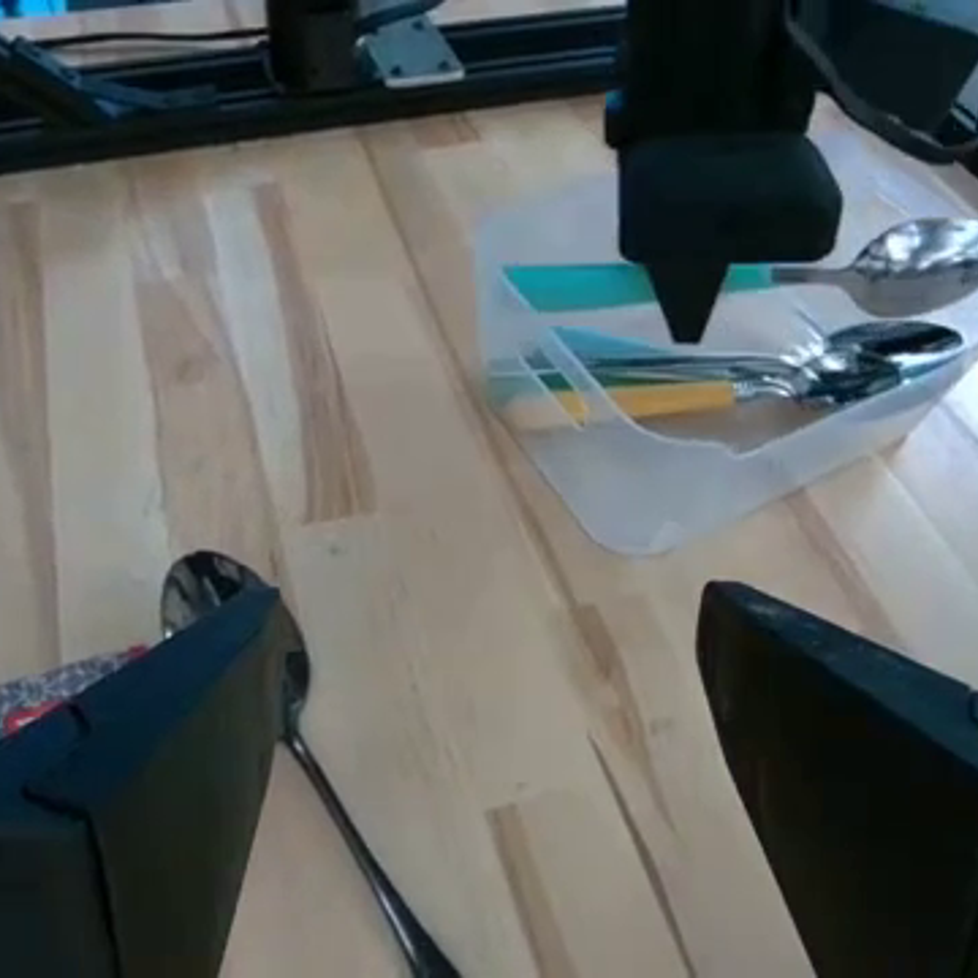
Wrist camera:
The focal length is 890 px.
<question>Suppose the arm on whichever side of the frame is closer handles the spoon @ (205,580). Is that the right-side arm?</question>
<answer>no</answer>
<question>Pulling the spoon @ (205,580) to centre it in the picture: is the trailing edge its left or right side?</question>
<answer>left</answer>
